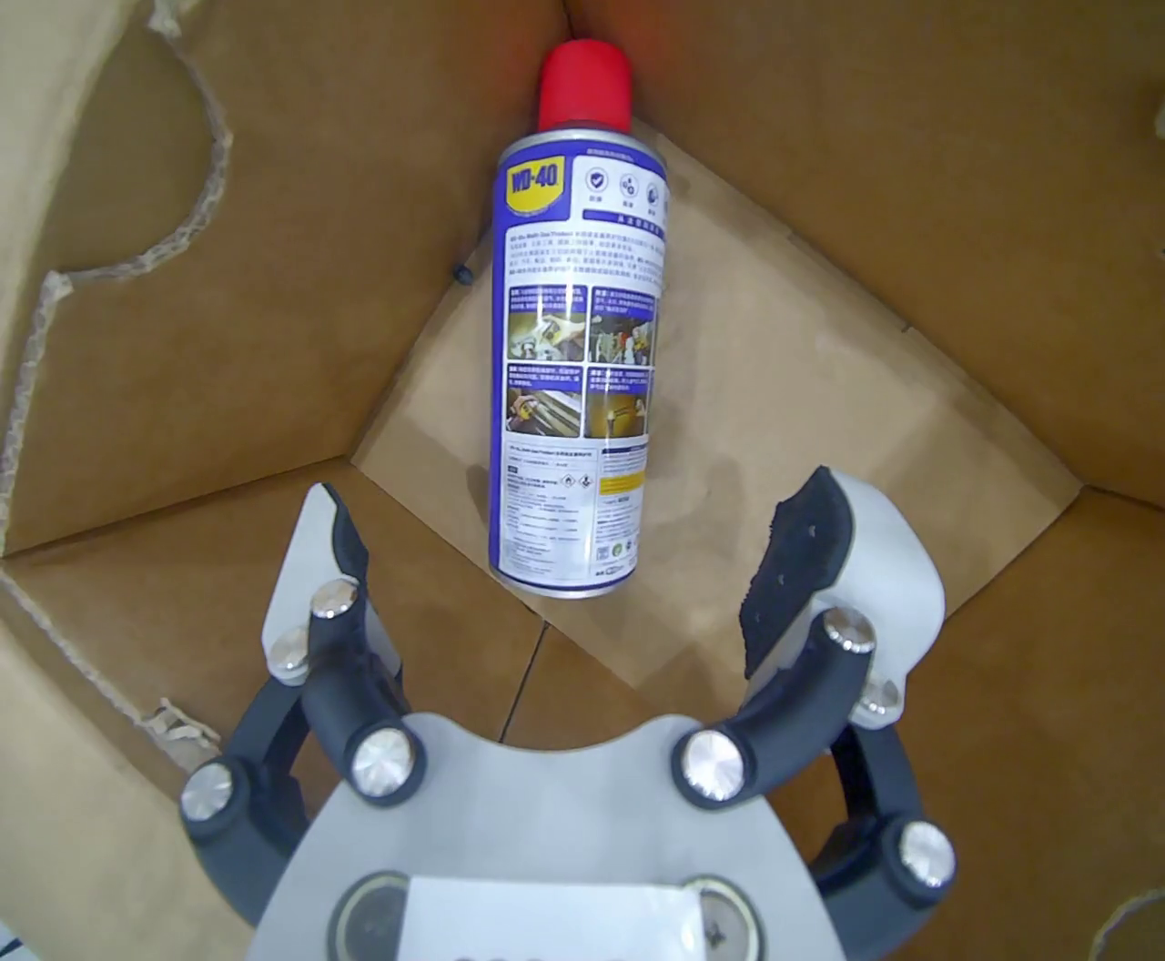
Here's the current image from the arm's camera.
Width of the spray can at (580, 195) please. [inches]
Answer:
2.2
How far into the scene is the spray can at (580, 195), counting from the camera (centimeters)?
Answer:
13.0
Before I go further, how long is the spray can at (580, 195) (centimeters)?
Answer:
19.4
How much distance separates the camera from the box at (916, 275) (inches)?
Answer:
5.6
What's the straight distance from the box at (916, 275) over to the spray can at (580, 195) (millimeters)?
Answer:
121
